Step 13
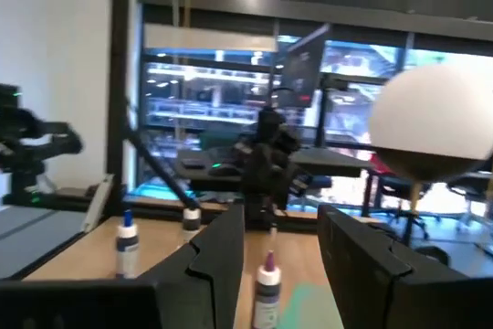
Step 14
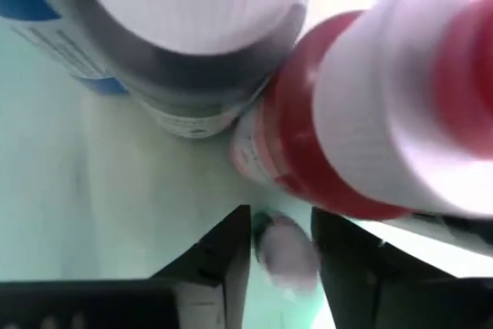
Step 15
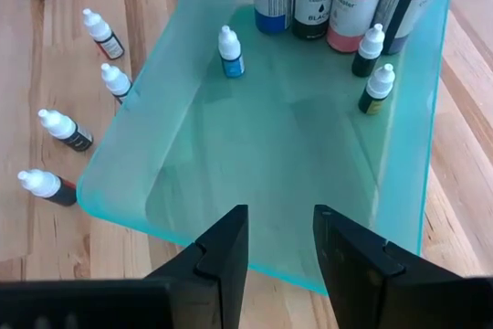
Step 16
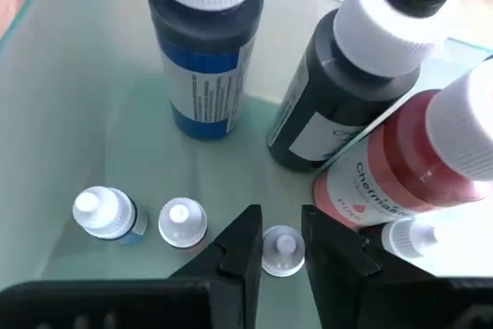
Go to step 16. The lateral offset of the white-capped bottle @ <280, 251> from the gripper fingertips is 2 millimetres to the left.
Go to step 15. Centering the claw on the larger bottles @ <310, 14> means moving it 36 millimetres to the right and 88 millimetres up.
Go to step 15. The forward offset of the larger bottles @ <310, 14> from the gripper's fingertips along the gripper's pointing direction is 183 millimetres.
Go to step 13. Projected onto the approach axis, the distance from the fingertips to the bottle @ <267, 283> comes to 194 millimetres.
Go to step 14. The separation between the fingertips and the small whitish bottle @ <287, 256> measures 16 millimetres.
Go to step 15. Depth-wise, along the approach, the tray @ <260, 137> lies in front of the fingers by 145 millimetres.
